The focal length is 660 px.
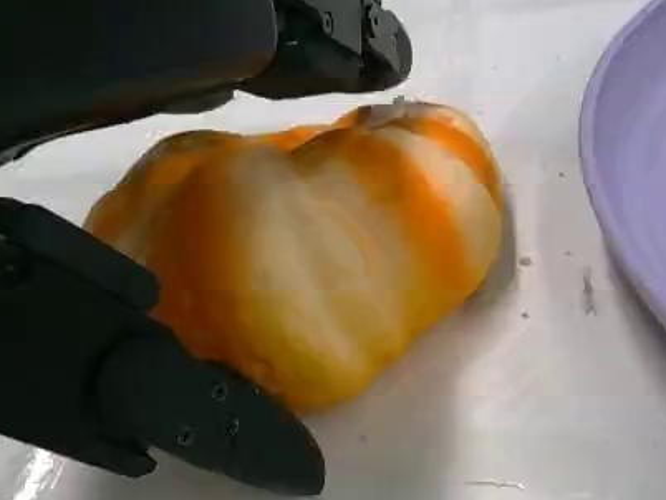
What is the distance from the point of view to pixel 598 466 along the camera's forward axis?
13.4 cm

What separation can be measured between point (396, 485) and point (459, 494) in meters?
0.013

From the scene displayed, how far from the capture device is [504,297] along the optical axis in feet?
0.548

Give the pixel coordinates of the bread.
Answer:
(320, 245)

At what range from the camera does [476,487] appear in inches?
5.36

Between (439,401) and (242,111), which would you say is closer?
(439,401)

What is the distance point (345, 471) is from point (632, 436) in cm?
5.9

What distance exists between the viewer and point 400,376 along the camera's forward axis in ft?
0.519

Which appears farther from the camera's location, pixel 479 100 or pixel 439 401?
pixel 479 100

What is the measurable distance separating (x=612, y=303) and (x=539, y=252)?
0.023 meters

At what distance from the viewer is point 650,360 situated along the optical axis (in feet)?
0.482

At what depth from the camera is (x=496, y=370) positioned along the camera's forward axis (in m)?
0.154

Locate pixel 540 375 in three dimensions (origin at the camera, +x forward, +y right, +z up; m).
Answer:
(0.150, 0.046, -0.028)

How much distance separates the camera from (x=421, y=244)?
0.142 meters

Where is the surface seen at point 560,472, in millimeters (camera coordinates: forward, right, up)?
(134, 45, -45)

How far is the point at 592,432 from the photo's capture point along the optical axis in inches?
5.46
